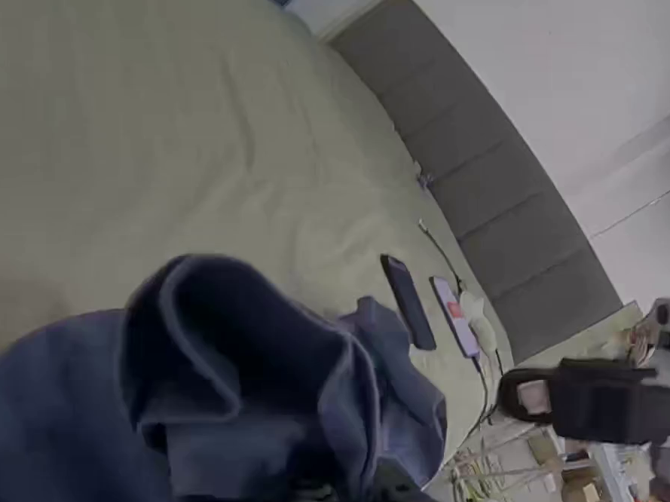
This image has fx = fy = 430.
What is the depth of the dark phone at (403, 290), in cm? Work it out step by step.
Physical size ≈ 14.9 cm
Edges: (391, 256), (426, 350)
Size in the image = √((426 − 391)² + (350 − 256)²) = 100 px
Distance from the camera = focal length × physical size / size in the image = 430 × 14.9 / 100 = 64.1 cm
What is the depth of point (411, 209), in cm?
86.2
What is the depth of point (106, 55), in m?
0.288
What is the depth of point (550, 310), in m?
0.906
